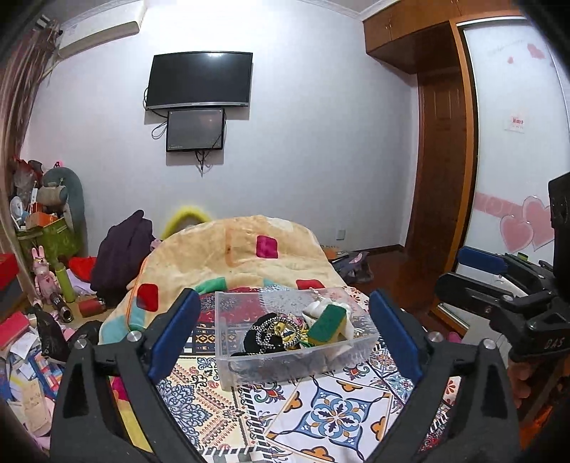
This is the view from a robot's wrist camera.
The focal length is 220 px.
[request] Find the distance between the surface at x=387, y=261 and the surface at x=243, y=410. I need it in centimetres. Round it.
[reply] roughly 215 centimetres
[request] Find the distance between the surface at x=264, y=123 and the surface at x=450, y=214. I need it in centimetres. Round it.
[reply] roughly 180 centimetres
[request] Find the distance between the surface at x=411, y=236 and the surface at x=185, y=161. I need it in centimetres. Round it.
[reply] roughly 229 centimetres
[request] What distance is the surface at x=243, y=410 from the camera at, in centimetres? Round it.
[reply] Depth: 22 centimetres.
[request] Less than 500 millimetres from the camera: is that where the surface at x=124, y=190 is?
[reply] no
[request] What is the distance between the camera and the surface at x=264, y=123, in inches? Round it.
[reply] 57 inches or so.
